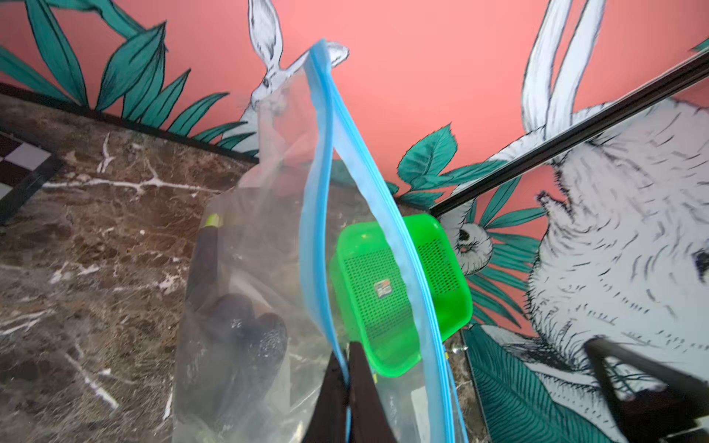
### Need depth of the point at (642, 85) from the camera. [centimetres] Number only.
53.6

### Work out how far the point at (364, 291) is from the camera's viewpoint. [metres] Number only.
0.552

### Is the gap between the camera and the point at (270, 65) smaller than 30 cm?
no

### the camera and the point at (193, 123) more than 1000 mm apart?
no

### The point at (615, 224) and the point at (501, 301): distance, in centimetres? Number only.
31.0

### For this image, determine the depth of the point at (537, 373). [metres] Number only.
0.618

